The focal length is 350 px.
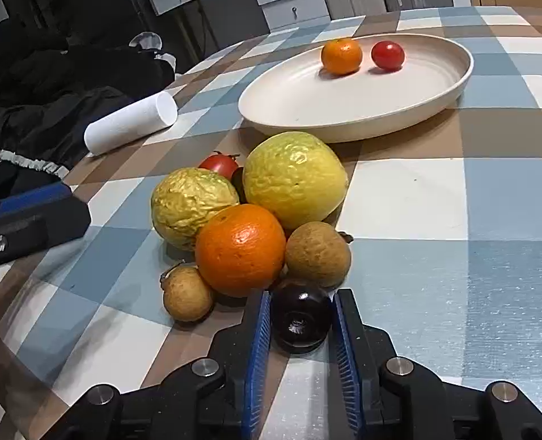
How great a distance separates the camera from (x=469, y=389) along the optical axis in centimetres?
6.6

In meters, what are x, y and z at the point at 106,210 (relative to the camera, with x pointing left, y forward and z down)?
(0.154, 0.301, -0.008)

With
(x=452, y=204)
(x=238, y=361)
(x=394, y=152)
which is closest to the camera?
(x=238, y=361)

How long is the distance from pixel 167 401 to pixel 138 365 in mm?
111

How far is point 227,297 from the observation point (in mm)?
172

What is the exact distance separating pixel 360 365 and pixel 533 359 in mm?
78

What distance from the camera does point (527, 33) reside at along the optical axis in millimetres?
307

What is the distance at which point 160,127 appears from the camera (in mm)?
399

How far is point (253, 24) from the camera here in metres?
2.16

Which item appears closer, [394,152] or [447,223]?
[447,223]

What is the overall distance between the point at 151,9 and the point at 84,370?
234.4cm

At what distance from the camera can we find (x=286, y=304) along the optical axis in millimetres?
129

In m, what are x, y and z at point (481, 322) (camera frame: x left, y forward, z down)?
(-0.081, 0.114, 0.041)

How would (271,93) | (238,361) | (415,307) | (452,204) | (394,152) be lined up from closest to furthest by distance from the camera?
(238,361) → (415,307) → (452,204) → (394,152) → (271,93)

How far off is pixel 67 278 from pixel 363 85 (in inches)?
12.12

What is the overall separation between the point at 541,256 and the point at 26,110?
935 millimetres

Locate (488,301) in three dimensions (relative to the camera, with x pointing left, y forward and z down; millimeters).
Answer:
(-88, 119, 34)

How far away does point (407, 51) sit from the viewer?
309 mm

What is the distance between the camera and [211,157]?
0.23 m

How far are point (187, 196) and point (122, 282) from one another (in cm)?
8.5

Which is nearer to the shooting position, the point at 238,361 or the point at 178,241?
the point at 238,361

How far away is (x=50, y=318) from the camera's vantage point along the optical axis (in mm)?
213

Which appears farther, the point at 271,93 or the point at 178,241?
the point at 271,93
